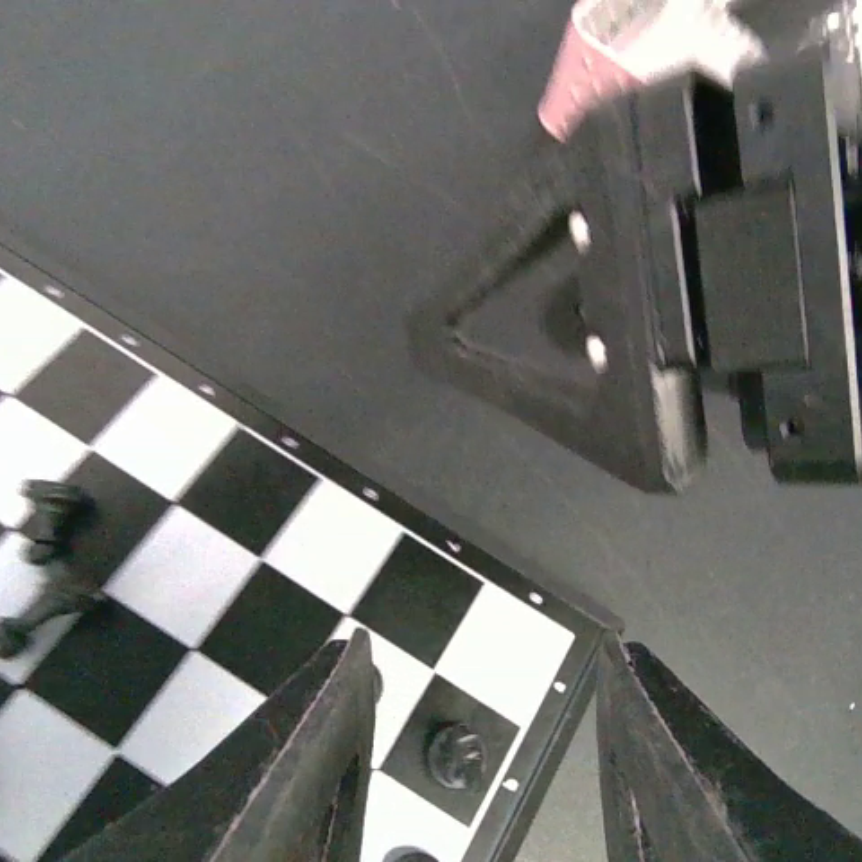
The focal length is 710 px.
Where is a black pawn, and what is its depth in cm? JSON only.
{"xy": [455, 753], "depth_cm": 20.5}
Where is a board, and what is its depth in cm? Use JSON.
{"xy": [239, 548], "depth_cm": 21.5}
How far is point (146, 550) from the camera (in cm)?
20.9
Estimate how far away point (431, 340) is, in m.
0.163
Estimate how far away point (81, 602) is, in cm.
18.9
